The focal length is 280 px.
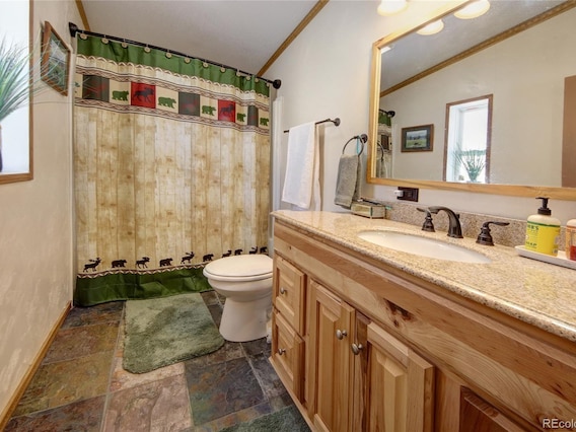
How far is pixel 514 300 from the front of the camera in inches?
18.5

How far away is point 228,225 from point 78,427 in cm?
167

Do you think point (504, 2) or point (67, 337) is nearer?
point (504, 2)

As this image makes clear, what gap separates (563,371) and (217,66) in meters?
2.72

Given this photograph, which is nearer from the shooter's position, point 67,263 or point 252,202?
point 67,263

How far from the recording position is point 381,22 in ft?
4.71

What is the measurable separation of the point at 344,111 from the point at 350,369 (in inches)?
55.6

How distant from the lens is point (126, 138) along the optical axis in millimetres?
2136

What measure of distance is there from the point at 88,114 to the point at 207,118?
0.85 metres

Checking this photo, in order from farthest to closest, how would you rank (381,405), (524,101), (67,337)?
(67,337) → (524,101) → (381,405)

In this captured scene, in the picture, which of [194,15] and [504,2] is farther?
[194,15]

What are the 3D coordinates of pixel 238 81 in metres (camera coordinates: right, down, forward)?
(-0.45, -1.22, 2.55)

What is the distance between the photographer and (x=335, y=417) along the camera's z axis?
932mm

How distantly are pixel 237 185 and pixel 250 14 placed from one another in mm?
1305

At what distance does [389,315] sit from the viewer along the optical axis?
713 millimetres

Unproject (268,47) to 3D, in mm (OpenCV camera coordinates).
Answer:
(-175, -1474, 2461)

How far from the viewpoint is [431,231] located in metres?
1.12

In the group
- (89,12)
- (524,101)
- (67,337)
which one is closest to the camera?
(524,101)

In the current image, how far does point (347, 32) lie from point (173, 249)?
2.02 m

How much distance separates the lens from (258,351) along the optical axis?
168 centimetres

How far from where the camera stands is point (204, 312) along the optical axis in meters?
2.10

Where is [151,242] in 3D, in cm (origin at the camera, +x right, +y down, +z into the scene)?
(-111, 22, 227)

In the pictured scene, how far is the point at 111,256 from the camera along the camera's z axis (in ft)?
7.06
